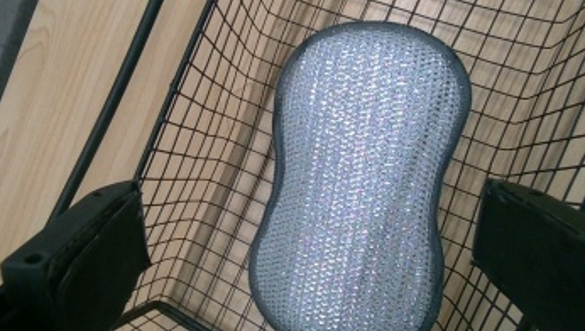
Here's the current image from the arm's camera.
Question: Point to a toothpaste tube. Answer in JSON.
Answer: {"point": null}

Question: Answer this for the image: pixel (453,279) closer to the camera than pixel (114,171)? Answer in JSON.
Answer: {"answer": true}

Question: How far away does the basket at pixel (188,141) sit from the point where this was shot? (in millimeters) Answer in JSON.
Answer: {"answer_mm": 235}

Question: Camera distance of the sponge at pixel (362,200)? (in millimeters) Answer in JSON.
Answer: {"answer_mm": 189}

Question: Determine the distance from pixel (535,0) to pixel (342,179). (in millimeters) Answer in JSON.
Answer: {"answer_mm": 136}

